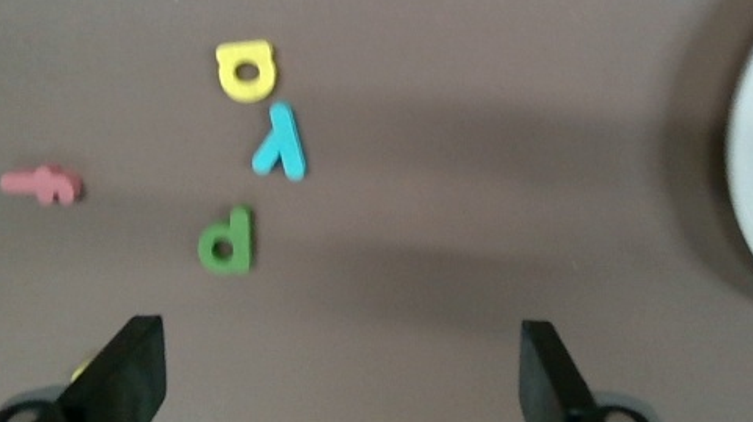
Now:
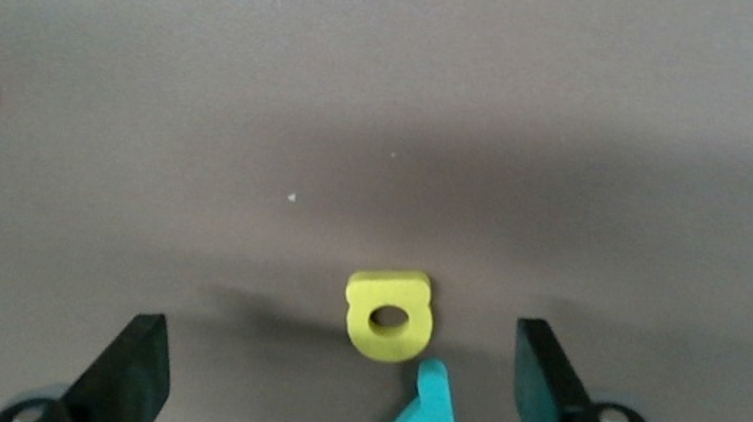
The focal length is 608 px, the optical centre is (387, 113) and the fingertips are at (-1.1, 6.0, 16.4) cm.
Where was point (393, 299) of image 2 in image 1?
[248, 57]
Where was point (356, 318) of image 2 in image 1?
[224, 72]
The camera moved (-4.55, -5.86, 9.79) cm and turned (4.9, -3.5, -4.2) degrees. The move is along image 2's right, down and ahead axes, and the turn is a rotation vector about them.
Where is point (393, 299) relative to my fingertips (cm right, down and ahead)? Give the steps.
Same point in image 1: (248, 57)
Lens distortion: small
Corrected for the turn = (248, 57) rotated by (-4.9, 3.5, 4.2) degrees = (290, 101)
Parallax in y = 101 − 299 = -198 px
Pixels from centre = 101 − 113 = -12 px
Depth = (focal length × move down − pixels from centre × move ahead) / parallax = (608 × (-5.86) − (-12) × 9.79) / (-198) = (-3562.88 − (-117.48)) / (-198) = -3445.4 / (-198) = 17.4 cm
Right of the camera = (x − centre x) × depth / focal length = (393 − 387) × 17.4 / 608 = 0.2 cm
Down from the camera = (y − centre y) × depth / focal length = (299 − 113) × 17.4 / 608 = 5.3 cm
From the fingertips = (right, down, depth) − fingertips = (0.2, 5.3, 17.4) − (-1.1, 6.0, 16.4) = (1.3, -0.7, 1.0) cm
Would closing now pinch that exact spot? maybe
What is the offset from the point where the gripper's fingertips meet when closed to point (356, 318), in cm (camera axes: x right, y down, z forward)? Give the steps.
Same point in image 1: (224, 72)
Lens distortion: small
Corrected for the turn = (224, 72) rotated by (-4.9, 3.5, 4.2) degrees = (265, 114)
Parallax in y = 114 − 318 = -204 px
Pixels from centre = 114 − 113 = 1 px
Depth = (focal length × move down − pixels from centre × move ahead) / parallax = (608 × (-5.86) − 1 × 9.79) / (-204) = (-3562.88 − 9.79) / (-204) = -3572.67 / (-204) = 17.5 cm
Right of the camera = (x − centre x) × depth / focal length = (356 − 387) × 17.5 / 608 = -0.9 cm
Down from the camera = (y − centre y) × depth / focal length = (318 − 113) × 17.5 / 608 = 5.9 cm
From the fingertips = (right, down, depth) − fingertips = (-0.9, 5.9, 17.5) − (-1.1, 6.0, 16.4) = (0.2, -0.1, 1.1) cm
Would closing now pinch that exact spot? maybe
